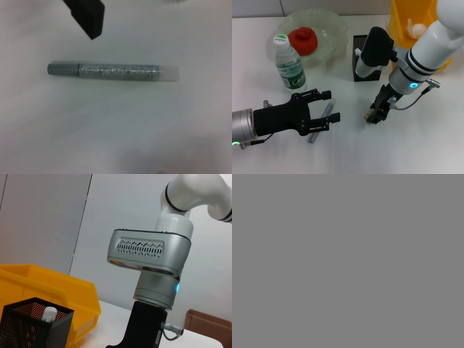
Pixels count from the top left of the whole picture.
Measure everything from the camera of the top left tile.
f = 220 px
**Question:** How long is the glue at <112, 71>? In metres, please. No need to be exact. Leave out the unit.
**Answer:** 0.13

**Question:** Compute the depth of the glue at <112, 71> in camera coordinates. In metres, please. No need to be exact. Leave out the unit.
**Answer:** 0.22

